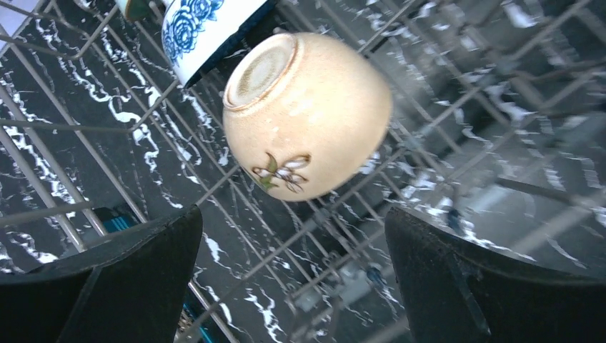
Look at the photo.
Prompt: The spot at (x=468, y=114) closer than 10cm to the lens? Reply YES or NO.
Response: NO

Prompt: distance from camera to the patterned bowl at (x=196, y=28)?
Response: Its depth is about 19.6cm.

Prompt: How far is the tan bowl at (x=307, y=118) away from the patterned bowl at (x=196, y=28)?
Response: My estimate is 9.8cm.

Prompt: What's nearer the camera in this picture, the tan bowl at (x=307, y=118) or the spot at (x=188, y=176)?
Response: The tan bowl at (x=307, y=118), by the look of it.

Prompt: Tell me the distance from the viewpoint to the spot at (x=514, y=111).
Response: 27.1cm.

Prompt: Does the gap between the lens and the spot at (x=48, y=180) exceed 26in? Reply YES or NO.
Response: NO

